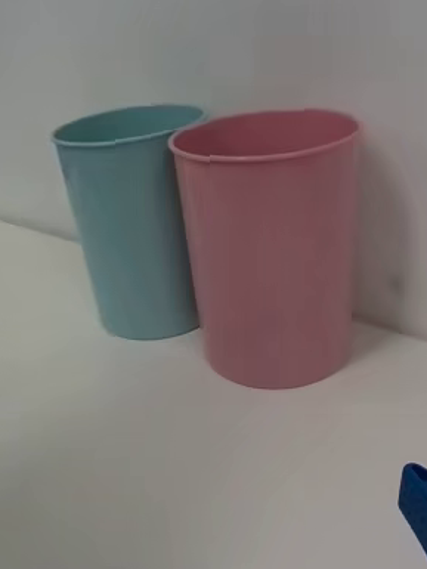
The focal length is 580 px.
1. How much distance separates the camera from the light blue bin at [135, 232]? (Unit: centimeters) Digits only.
58
2. Determine the distance from the surface at [212, 410] to the surface at [67, 421]. (Unit: centimeters) Digits only.
14
3. Range to the surface at [195, 259]? (Unit: centimeters) Digits only.
54
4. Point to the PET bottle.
no PET bottle visible
5. Find the pink bin. Give the pixel, then the depth in centimeters.
[271, 253], 48 centimeters
